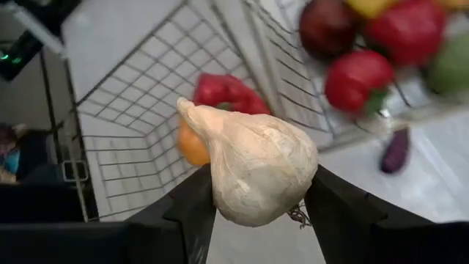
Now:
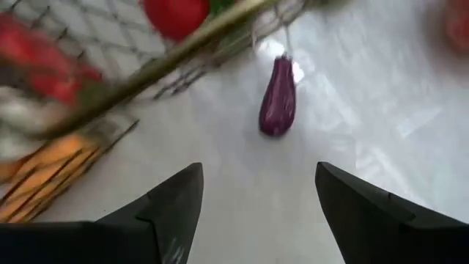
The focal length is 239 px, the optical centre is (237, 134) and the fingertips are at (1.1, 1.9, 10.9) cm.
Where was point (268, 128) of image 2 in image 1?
[386, 168]
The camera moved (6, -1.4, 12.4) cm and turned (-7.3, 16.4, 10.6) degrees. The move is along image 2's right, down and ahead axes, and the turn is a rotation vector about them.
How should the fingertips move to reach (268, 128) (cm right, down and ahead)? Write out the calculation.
In image 1: (386, 168)
Lens distortion: small
With the camera's turn undone = (386, 168) rotated by (7.3, -16.4, -10.6) degrees = (304, 116)
Shift in x = 304 - 268 = 36 px
Pixels from centre = 304 - 237 = 67 px
Depth = (focal length * move right - pixels from centre * move ahead) / shift = (239 * 6 - 67 * 12.4) / 36 = (1434 - 830.8) / 36 = 603.2 / 36 = 16.8 cm
Right of the camera = (x - centre x) * depth / focal length = (268 - 237) * 16.8 / 239 = 2.2 cm
Down from the camera = (y - centre y) * depth / focal length = (128 - 134) * 16.8 / 239 = -0.4 cm
From the fingertips = (right, down, depth) - fingertips = (2.2, -0.4, 16.8) - (1.1, 1.9, 10.9) = (1.1, -2.3, 5.9) cm
Between the fingers? no
